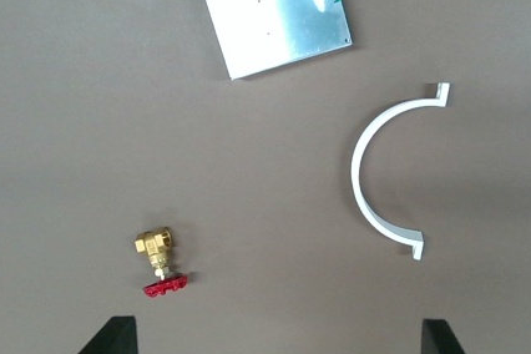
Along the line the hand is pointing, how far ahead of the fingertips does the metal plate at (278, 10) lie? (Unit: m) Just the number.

0.339

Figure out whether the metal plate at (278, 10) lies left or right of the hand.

left

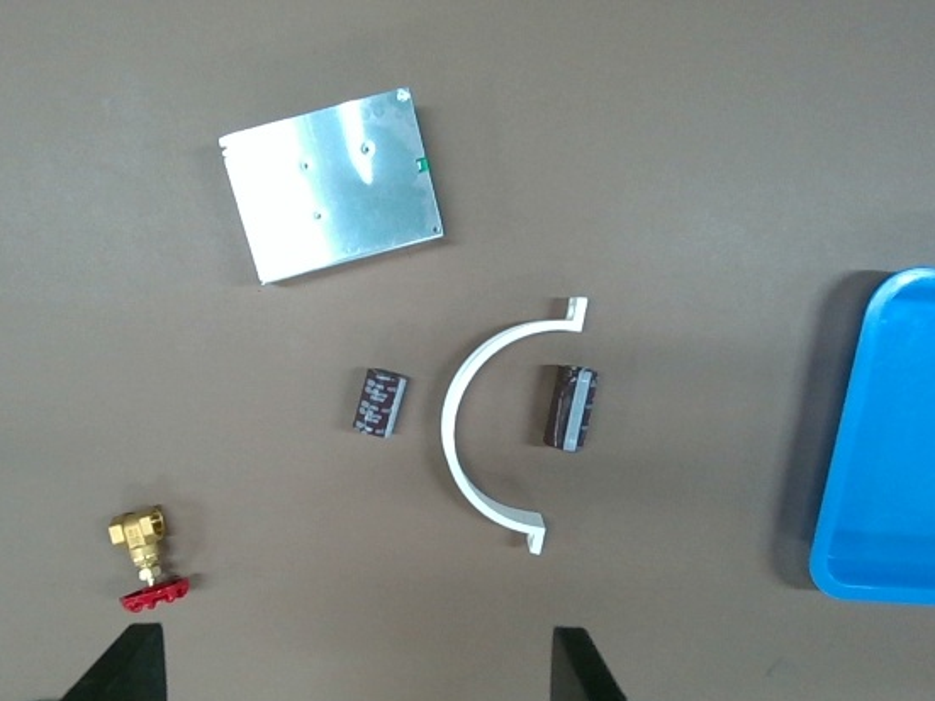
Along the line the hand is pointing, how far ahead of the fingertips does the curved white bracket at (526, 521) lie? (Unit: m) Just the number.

0.345

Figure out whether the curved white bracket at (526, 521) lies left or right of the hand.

right

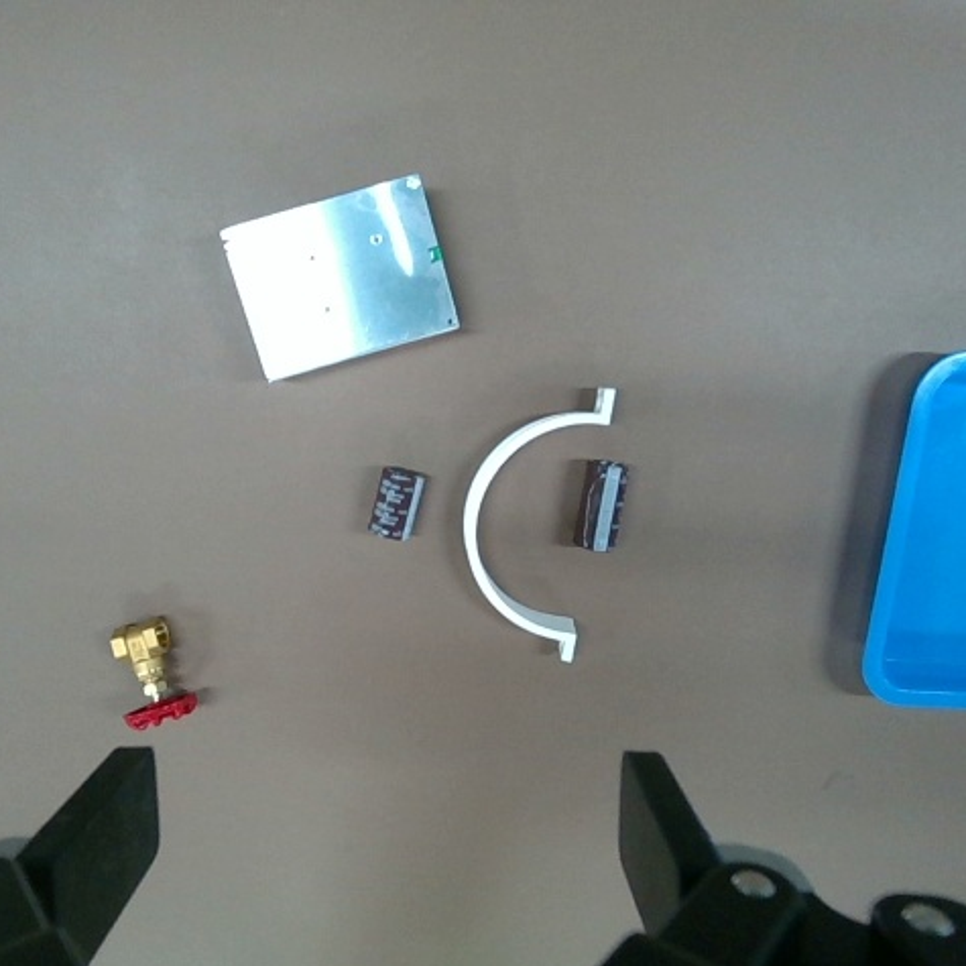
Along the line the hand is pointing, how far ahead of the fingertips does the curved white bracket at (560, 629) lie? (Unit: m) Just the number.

0.402

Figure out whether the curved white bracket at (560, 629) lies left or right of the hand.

right

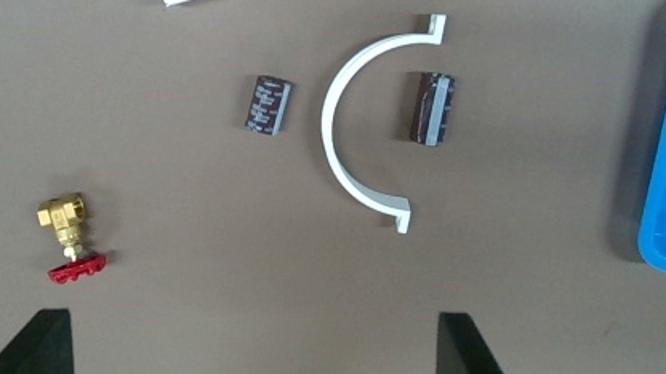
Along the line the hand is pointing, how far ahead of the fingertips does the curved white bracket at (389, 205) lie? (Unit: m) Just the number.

0.394

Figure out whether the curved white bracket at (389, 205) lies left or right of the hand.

right

